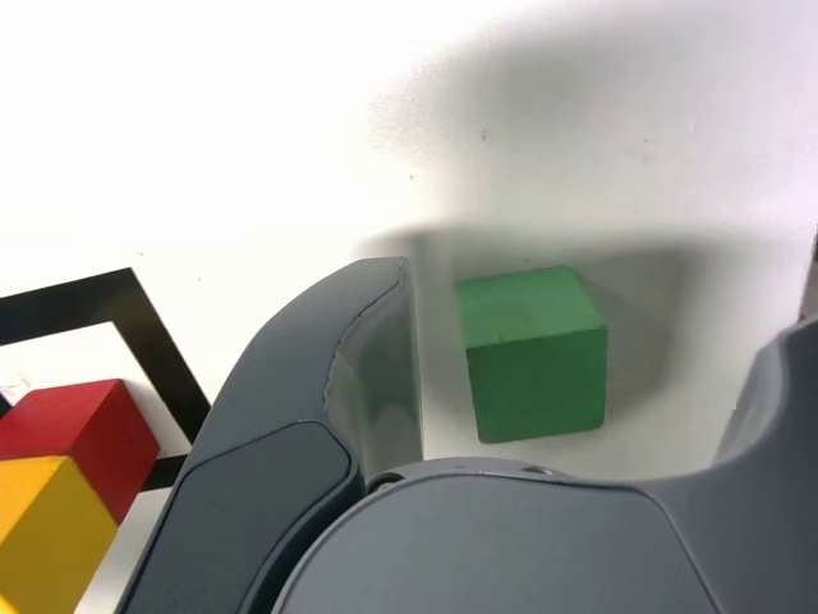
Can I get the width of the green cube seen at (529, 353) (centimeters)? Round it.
about 4 centimeters
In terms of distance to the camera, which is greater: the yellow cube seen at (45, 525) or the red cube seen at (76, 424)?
the red cube
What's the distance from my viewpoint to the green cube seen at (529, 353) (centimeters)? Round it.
about 14 centimeters
